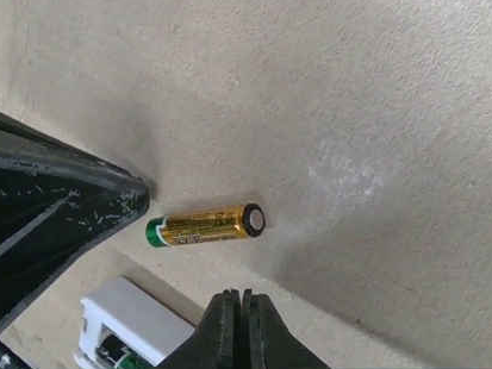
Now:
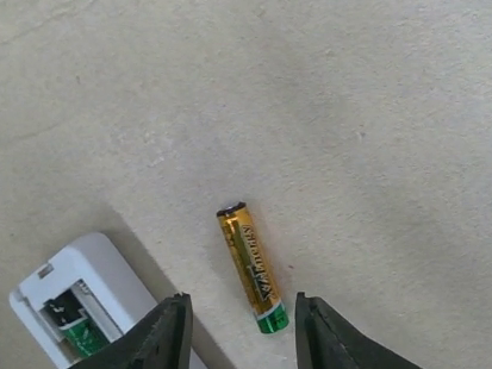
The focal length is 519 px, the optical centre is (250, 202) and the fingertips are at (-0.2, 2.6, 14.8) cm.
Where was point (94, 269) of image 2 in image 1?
[112, 315]
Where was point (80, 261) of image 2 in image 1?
[96, 307]
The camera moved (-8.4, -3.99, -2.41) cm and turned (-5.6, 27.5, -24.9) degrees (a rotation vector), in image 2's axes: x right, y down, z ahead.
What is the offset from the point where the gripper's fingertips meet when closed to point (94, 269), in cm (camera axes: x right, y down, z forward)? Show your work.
Match in image 1: (112, 315)
Lens distortion: small
Corrected for the turn = (112, 315) rotated by (5.6, -27.5, 24.9) degrees = (-250, 136)
Disparity in x = -250 - 94 = -344 px
Pixels from centre = -250 - 250 = -500 px
Depth = (focal length * move right - pixels from centre * move ahead) / disparity = (519 * (-8.4) - (-500) * (-2.41)) / (-344) = (-4359.6 - 1205) / (-344) = -5564.6 / (-344) = 16.2 cm
Right of the camera = (x - centre x) * depth / focal length = (94 - 250) * 16.2 / 519 = -4.9 cm
Down from the camera = (y - centre y) * depth / focal length = (269 - 202) * 16.2 / 519 = 2.1 cm
From the fingertips = (right, down, depth) - fingertips = (-4.9, 2.1, 16.2) - (-0.2, 2.6, 14.8) = (-4.7, -0.5, 1.4) cm
Between the fingers? maybe
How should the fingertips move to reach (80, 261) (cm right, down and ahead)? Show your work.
Match in image 1: (96, 307)
Lens distortion: small
Corrected for the turn = (96, 307) rotated by (5.6, -27.5, 24.9) degrees = (-273, 117)
Disparity in x = -273 - 80 = -353 px
Pixels from centre = -273 - 250 = -523 px
Depth = (focal length * move right - pixels from centre * move ahead) / disparity = (519 * (-8.4) - (-523) * (-2.41)) / (-353) = (-4359.6 - 1260.43) / (-353) = -5620.03 / (-353) = 15.9 cm
Right of the camera = (x - centre x) * depth / focal length = (80 - 250) * 15.9 / 519 = -5.2 cm
Down from the camera = (y - centre y) * depth / focal length = (261 - 202) * 15.9 / 519 = 1.8 cm
From the fingertips = (right, down, depth) - fingertips = (-5.2, 1.8, 15.9) - (-0.2, 2.6, 14.8) = (-5.0, -0.8, 1.1) cm
Between the fingers? no
